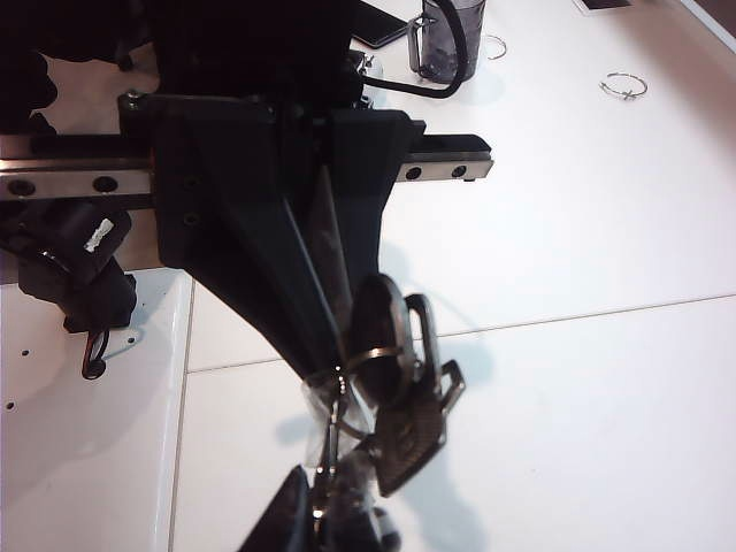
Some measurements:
more remote of the keys @ (385, 427) and the spot at pixel (512, 331):
The spot at pixel (512, 331).
sensor-to-spot at pixel (581, 33) distance:
75 cm.
depth of the spot at pixel (16, 475):
41 cm.
shallower of the spot at pixel (629, 346) and the spot at pixel (650, 98):
The spot at pixel (629, 346).
farther from lens, the spot at pixel (680, 441) or the spot at pixel (531, 32):
The spot at pixel (531, 32).
